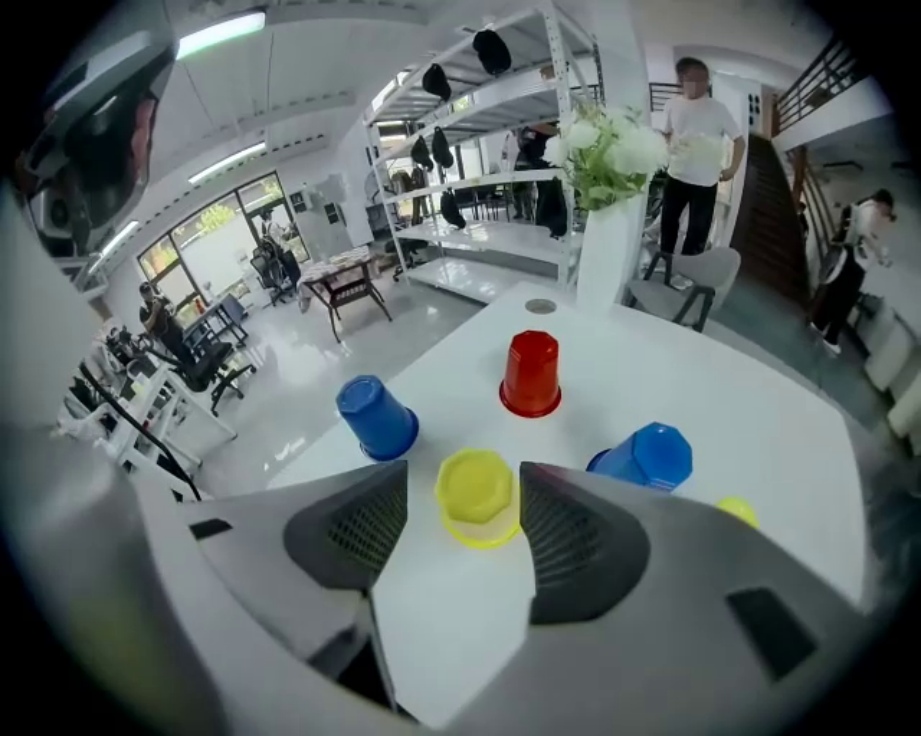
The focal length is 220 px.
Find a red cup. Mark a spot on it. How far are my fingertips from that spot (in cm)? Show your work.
Where the fingertips would meet: at (452, 462), depth: about 10.7 cm
Red cup: at (528, 391), depth: about 21.9 cm
Ahead = object depth - fingertip depth = 21.9 - 10.7 = 11.2 cm
Right of the fingertips: about 7.2 cm
Down from the fingertips: about -2.1 cm
Straight-line distance = sqrt(ahead^2 + right^2 + down^2) = sqrt(11.2^2 + 7.2^2 + (-2.1)^2) = 13.5 cm
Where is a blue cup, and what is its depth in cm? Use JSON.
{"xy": [384, 427], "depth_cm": 19.7}
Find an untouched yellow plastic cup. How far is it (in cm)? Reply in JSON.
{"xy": [471, 472], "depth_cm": 14.2}
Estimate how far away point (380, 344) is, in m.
1.797
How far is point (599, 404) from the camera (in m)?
0.231
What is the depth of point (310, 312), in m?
2.624
